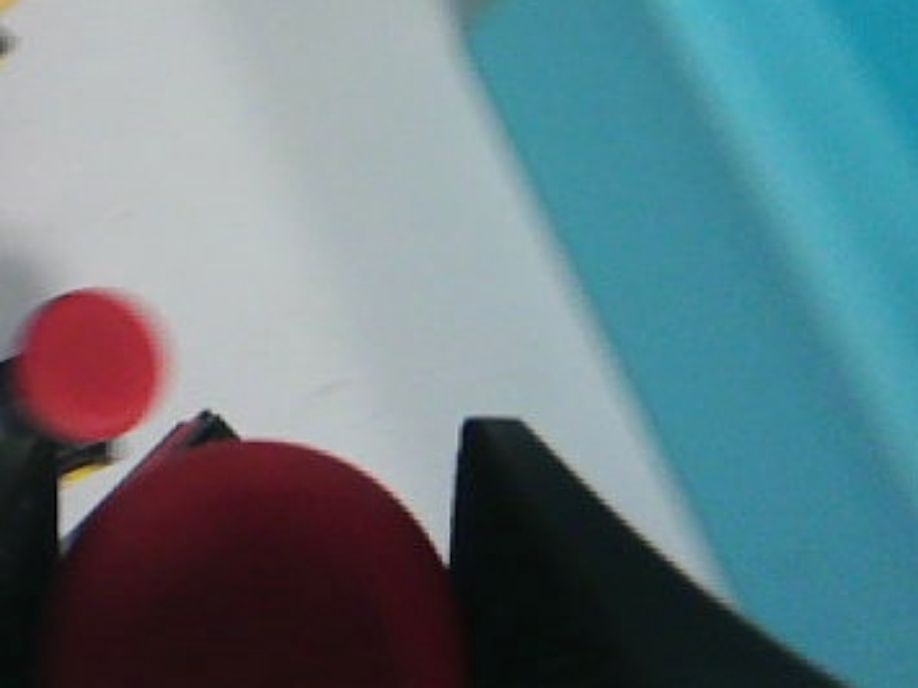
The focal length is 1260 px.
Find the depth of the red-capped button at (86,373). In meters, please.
It's 0.315 m away.

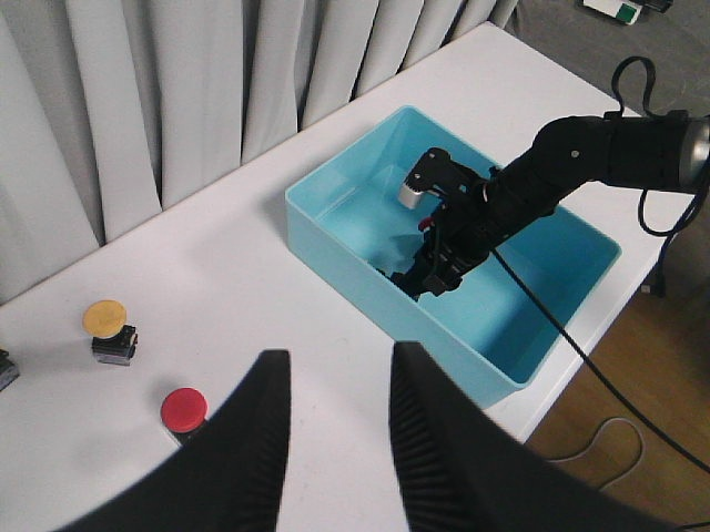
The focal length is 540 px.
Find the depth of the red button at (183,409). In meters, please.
It's 0.477 m away.

